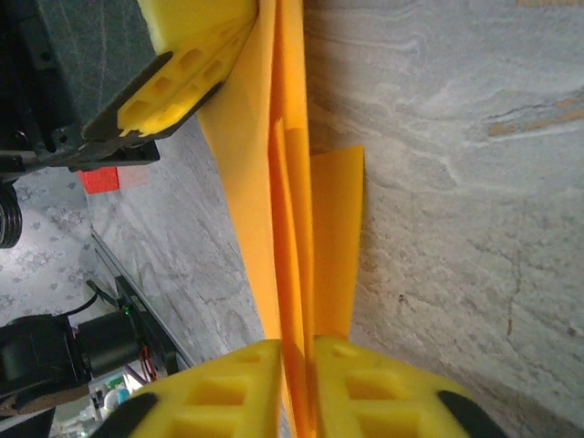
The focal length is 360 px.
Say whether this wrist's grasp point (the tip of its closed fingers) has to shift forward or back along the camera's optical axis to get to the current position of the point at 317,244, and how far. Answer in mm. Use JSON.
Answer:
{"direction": "forward", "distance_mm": 23}

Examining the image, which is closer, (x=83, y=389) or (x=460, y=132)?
(x=460, y=132)

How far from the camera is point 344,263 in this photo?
0.113 meters

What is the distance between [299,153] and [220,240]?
0.361 feet

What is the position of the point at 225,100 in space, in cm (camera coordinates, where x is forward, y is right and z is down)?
(14.9, -2.8, -5.0)

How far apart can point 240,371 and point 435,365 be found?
5.6cm

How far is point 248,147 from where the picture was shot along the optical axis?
0.142 m

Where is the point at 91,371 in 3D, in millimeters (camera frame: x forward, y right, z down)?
(365, -209, 158)

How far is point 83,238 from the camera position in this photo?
64.0 centimetres

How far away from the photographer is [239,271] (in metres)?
0.183

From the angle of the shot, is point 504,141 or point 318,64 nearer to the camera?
point 504,141

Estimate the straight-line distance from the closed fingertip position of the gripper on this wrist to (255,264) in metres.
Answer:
0.068

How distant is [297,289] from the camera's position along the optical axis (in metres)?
0.092

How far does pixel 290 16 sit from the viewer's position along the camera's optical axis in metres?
0.094

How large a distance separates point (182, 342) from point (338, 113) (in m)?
0.275

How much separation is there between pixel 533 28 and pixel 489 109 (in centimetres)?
1.5

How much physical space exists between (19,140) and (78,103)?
0.031m

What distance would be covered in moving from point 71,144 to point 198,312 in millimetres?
166

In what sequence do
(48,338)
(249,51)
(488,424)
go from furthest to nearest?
(48,338)
(249,51)
(488,424)

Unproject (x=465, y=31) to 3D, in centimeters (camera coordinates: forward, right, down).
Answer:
(7.1, 3.5, -3.8)

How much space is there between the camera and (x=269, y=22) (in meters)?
0.100

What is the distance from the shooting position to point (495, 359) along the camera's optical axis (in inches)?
3.26

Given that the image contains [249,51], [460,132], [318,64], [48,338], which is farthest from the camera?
[48,338]

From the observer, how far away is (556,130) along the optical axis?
0.063m

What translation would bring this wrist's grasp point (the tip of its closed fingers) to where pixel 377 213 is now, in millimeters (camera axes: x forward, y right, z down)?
(8, 23, -37)

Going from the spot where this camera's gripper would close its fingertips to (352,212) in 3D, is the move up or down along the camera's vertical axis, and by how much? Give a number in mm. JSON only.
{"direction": "up", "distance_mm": 38}

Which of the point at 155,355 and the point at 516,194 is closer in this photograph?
the point at 516,194
